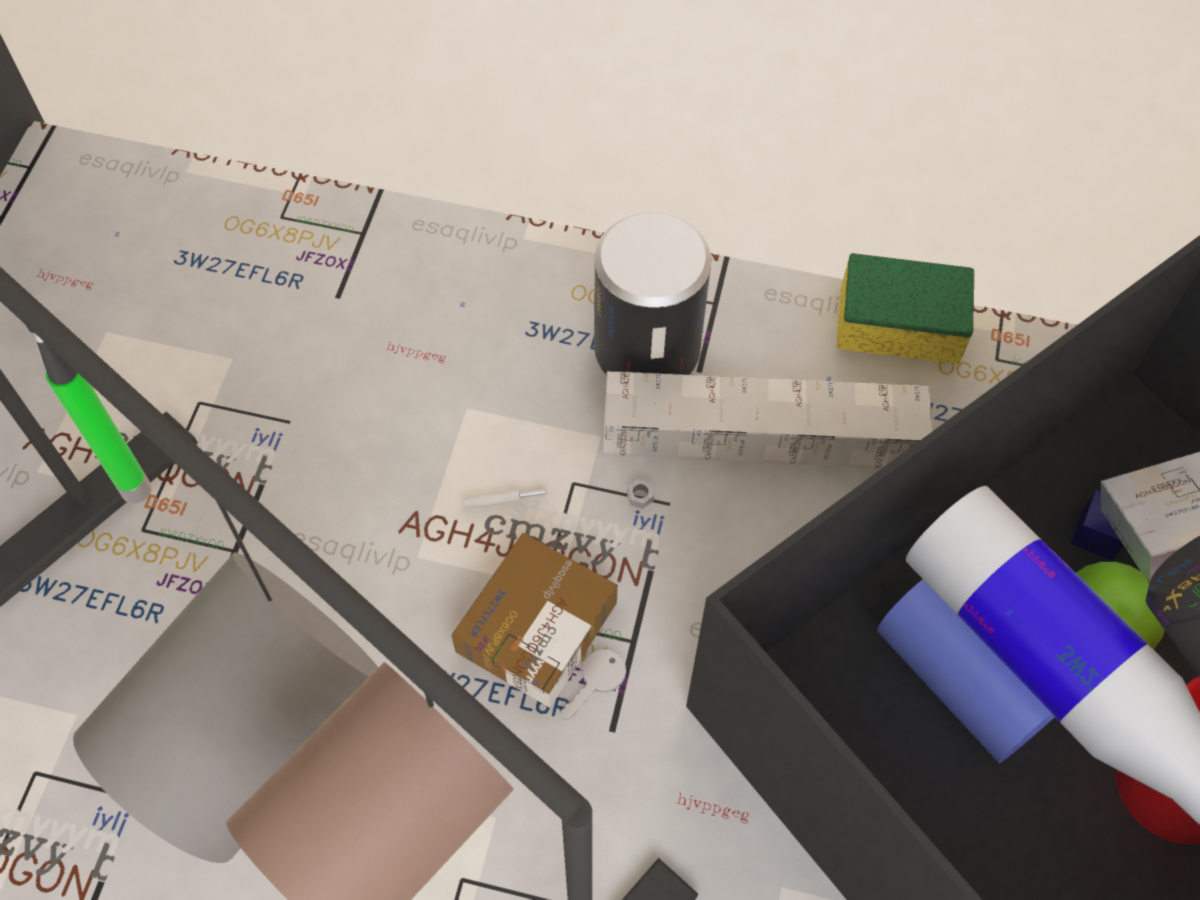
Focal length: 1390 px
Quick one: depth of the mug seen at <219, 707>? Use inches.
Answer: 23
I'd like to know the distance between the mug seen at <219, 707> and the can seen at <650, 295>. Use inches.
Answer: 15
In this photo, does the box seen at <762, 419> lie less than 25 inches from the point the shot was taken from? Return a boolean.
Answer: false
